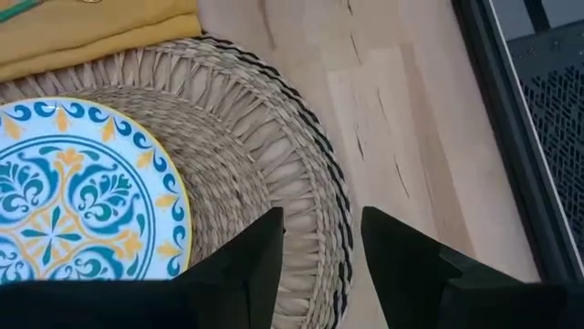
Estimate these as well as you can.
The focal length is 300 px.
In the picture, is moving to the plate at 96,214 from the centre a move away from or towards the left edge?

Towards

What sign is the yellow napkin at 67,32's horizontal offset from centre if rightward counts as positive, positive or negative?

Negative

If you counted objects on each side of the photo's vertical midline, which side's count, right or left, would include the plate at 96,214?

Left

